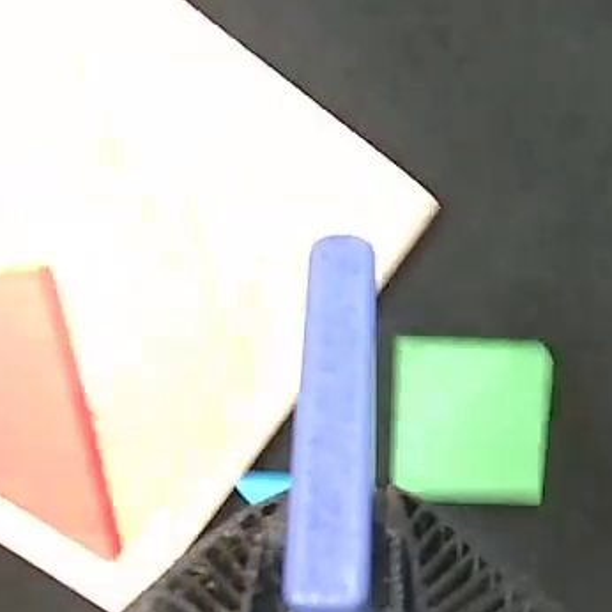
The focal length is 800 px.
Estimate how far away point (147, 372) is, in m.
0.18
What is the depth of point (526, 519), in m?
0.21
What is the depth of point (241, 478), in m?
0.19
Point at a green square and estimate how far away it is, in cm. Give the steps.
Pixel: (471, 420)
Endpoints: (468, 502), (473, 337)
Apparent span = √((473 − 468)² + (502 − 337)²) = 165 px
Actual span ≈ 4.0 cm
Depth = focal length × actual span / apparent span = 800 × 4.0 / 165 = 19.4 cm
